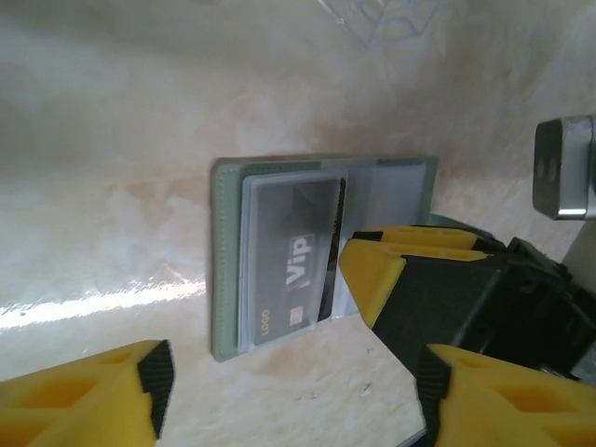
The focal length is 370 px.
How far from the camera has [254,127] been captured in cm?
16.4

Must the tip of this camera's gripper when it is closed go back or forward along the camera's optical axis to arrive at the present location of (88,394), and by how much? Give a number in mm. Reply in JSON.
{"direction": "back", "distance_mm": 30}

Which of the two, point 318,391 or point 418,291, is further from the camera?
point 318,391

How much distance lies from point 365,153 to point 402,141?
0.104 feet

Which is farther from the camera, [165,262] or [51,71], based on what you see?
[165,262]

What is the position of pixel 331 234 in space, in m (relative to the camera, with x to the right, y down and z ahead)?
(0.022, 0.004, 0.203)

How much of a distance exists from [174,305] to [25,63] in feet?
0.355

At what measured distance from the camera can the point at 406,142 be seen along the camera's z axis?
22.7 cm

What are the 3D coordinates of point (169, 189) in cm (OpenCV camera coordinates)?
(-5.1, -1.5, 15.1)

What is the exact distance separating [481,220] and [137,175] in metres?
0.289

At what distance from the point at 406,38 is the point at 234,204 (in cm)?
13.3

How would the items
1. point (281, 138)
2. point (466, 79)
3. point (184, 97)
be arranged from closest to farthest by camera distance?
point (184, 97) → point (281, 138) → point (466, 79)

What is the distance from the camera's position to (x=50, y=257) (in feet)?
0.437

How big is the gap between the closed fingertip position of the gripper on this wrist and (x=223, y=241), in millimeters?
89

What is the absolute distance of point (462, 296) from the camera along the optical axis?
141mm

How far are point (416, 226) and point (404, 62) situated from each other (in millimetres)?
92

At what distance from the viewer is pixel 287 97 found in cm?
16.8

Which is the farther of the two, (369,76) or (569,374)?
(369,76)

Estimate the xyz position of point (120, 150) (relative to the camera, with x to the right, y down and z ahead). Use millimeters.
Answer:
(-64, -28, 135)

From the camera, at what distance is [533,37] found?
273mm

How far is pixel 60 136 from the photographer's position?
123mm

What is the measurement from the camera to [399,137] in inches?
8.75

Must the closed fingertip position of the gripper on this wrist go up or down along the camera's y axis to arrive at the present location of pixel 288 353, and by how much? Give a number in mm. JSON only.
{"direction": "down", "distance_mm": 44}

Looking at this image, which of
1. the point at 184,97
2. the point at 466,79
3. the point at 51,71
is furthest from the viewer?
the point at 466,79

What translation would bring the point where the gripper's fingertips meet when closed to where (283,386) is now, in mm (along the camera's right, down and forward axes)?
(-6, 69, 141)

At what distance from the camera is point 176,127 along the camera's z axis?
5.68 inches
